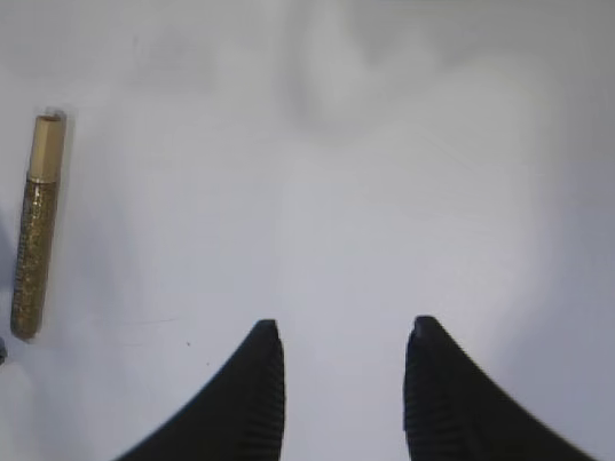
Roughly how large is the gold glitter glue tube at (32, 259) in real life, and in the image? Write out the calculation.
Physical span ≈ 13.0 cm
Edges: (23, 339), (50, 114)
Apparent span = √((50 - 23)² + (339 - 114)²) = 227 px
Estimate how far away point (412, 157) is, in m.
0.26
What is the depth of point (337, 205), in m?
0.27
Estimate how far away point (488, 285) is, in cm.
26.2
